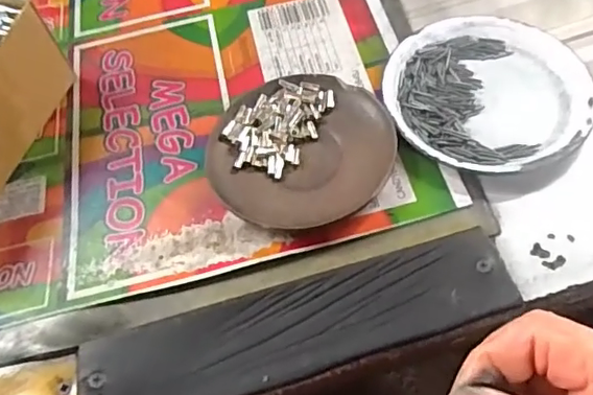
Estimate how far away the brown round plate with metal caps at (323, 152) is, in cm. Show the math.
Endpoints: (204, 155), (398, 155)
Physical size: about 12.2 cm
Size in pixels = 398 - 204 = 194 px
Focal length: about 580 px
Distance from the camera = focal length * physical size / size in pixels = 580 * 12.2 / 194 = 36.5 cm
